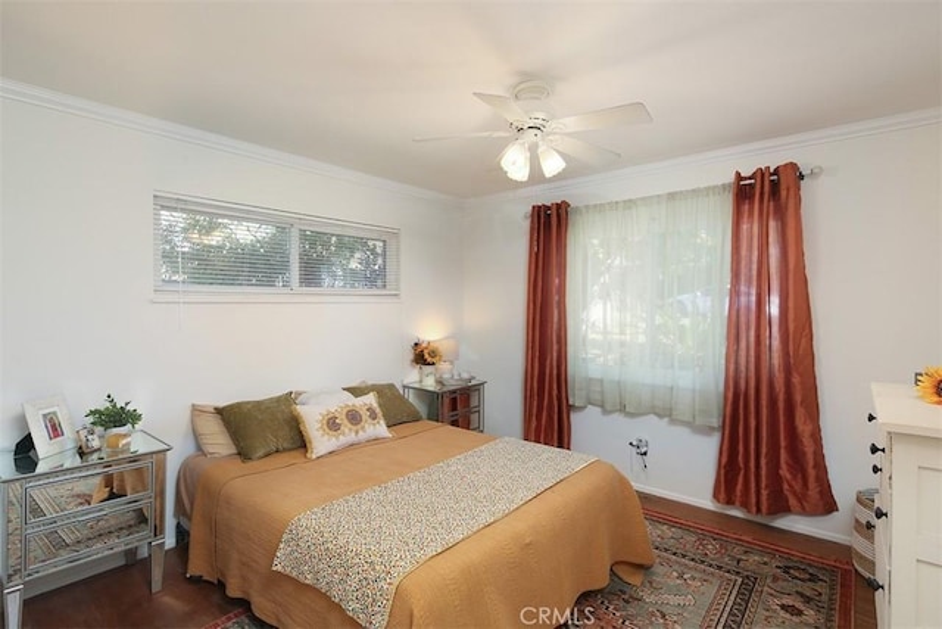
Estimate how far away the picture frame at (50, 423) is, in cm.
215.0
